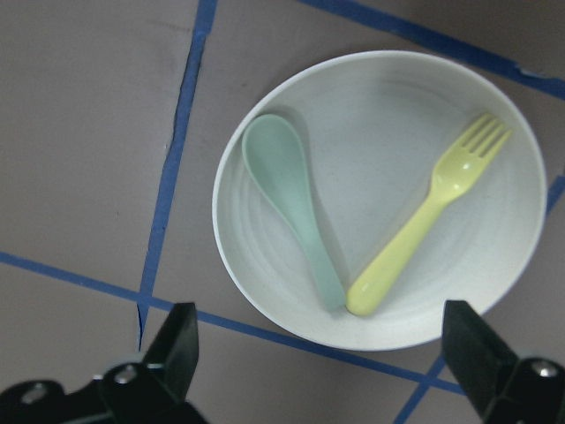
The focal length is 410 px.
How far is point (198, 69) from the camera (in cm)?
24.2
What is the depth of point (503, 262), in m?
0.267
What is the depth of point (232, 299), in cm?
31.6
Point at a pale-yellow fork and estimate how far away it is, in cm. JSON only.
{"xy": [429, 222], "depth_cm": 26.4}
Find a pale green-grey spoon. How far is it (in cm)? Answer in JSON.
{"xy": [293, 205], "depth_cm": 26.3}
